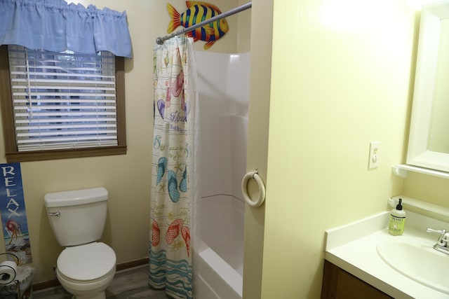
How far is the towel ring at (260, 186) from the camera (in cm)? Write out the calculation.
Edges: (249, 171), (257, 207)
True span ≈ 13.4 cm
Span in the image = sqrt((257 - 249)^2 + (207 - 171)^2) = 37 px
Focal length ≈ 280 px
Depth = focal length * true span / span in the image = 280 * 13.4 / 37 = 101.4 cm
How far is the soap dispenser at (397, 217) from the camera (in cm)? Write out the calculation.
Edges: (400, 198), (395, 235)
True span ≈ 18.5 cm
Span in the image = sqrt((400 - 395)^2 + (235 - 198)^2) = 37 px
Depth = focal length * true span / span in the image = 280 * 18.5 / 37 = 140.0 cm
